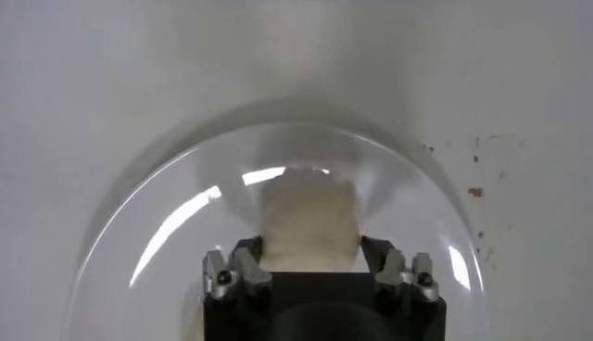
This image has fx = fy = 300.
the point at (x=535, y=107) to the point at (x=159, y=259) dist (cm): 35
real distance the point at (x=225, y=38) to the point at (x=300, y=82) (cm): 7
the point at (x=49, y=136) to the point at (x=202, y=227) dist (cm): 13
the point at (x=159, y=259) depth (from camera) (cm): 23
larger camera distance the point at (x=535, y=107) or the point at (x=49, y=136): point at (x=535, y=107)
